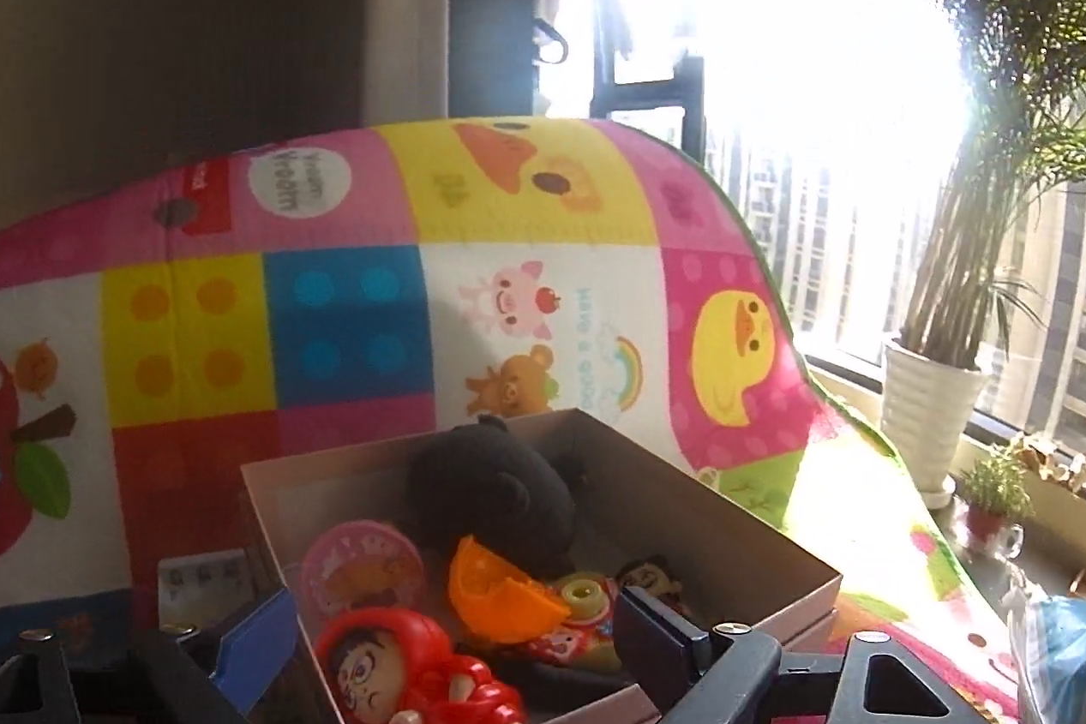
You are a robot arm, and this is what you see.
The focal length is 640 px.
How far off is the black plush at <493, 493> from whoever took this picture? Measure in m. -> 0.278 m
Depth of the white pot at <930, 407> from the viewer? Measure in m. -> 1.253 m
longest dimension the orange capsule shell at <501, 595>
Measure in m. -> 0.048 m
If you measured from the camera, would the colourful play mat at <193, 356> or the pinkish cardboard box at <750, 561> be closer? -> The pinkish cardboard box
